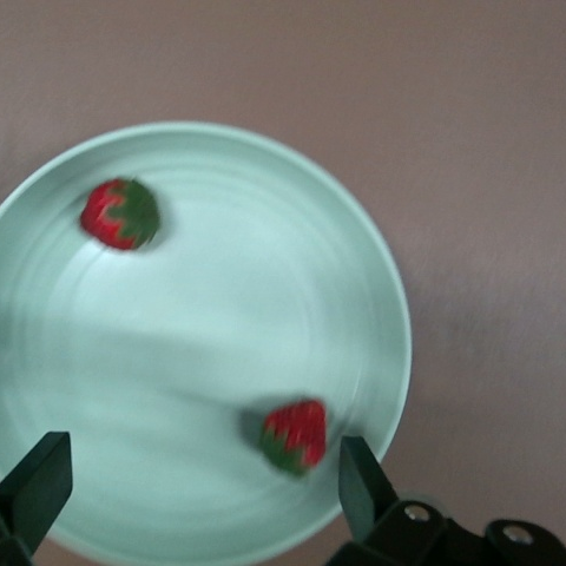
Determine the axial distance between the fingertips and the small red strawberry near (119, 215). A rough figure will do. Something like 3cm.
Determine the axial distance between the fingertips and the pale mint-green plate near (156, 353). A rough figure will do. Something like 6cm.
What's the horizontal offset of the pale mint-green plate near (156, 353) from the tool tip in this view? A rough figure will do. It comes to 3cm left.
Side offset from my fingertips to the small red strawberry near (119, 215)? A rough figure will do. It's 4cm left.
I'm the arm. In my wrist camera, how far is the small red strawberry near (119, 215) above or below where I'm pointing? A rough figure will do. Move 9cm up.
To get the pale mint-green plate near (156, 353) straight ahead of the gripper, up or down in its camera view? It has to go up to point at the pale mint-green plate near (156, 353).
